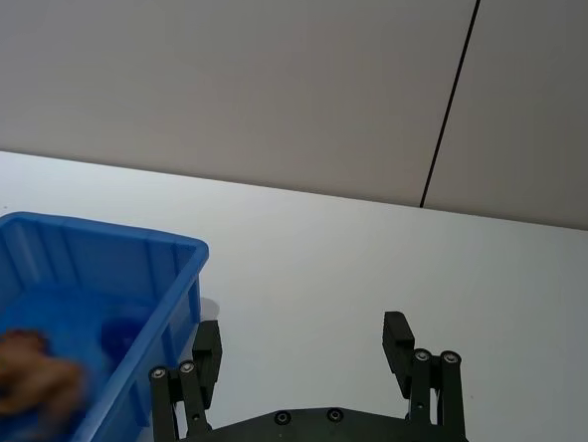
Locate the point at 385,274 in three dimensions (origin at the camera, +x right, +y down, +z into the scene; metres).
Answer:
(0.097, 0.057, 0.418)

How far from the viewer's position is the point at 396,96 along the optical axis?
479 mm

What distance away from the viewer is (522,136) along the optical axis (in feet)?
1.572

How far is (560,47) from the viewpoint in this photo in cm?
42.2

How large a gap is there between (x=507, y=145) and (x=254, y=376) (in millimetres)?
411

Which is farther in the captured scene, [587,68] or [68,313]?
[587,68]

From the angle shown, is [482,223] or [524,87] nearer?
[524,87]

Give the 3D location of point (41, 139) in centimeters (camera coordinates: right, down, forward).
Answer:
(-37.9, -12.2, 58.1)

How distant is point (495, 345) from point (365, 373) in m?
0.127

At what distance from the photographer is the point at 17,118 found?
56.8 centimetres

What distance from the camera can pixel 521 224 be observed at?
52.3 centimetres

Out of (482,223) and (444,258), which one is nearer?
(444,258)

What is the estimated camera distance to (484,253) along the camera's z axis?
46.2 cm

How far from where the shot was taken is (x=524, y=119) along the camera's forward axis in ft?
1.538

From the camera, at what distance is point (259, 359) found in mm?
314

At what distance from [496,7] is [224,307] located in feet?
1.364

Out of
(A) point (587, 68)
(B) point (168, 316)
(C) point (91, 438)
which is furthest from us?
(A) point (587, 68)

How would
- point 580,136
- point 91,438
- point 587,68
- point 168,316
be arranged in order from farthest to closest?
point 580,136, point 587,68, point 168,316, point 91,438

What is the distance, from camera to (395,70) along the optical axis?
0.463 meters

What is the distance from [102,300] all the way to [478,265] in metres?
0.391

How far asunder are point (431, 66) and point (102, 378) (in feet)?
1.491

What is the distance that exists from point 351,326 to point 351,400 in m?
0.074

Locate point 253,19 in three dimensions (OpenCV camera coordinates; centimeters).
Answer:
(-4.8, -23.4, 45.6)
